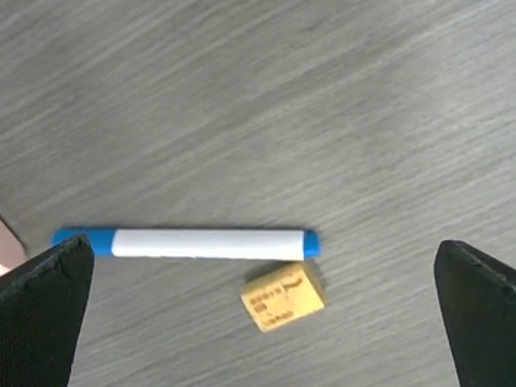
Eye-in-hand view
1. Okay, and how long is the tiny yellow block? Give it in cm. Answer in a sentence.
My estimate is 3.4 cm.
2. The tiny yellow block: how wide? Give it in cm. Tell me briefly.
Best guess: 2.4 cm.
3. The tiny yellow block @ x=282, y=296 and the smooth blue-capped white marker @ x=269, y=245: distance? Give it in cm. Answer in a sentence.
That's roughly 2.4 cm.
4. How far away from the viewer does the smooth blue-capped white marker sit? Give it in cm. Tell me briefly.
Roughly 25.1 cm from the viewpoint.
5. camera to the tiny yellow block distance pls
Give it in cm. Answer in a sentence.
It's roughly 25.3 cm from the lens.
